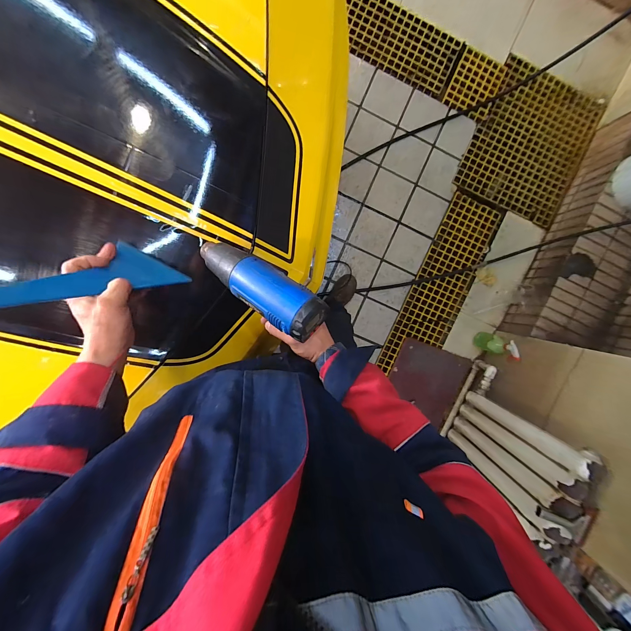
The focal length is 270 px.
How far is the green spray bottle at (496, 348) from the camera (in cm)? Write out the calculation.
Endpoints: (472, 340), (519, 352)
Actual size ~ 24.0 cm
Size in the image = sqrt((519 - 472)**2 + (352 - 340)**2) = 49 px
Depth = focal length * actual size / size in the image = 270 * 24.0 / 49 = 132.2 cm
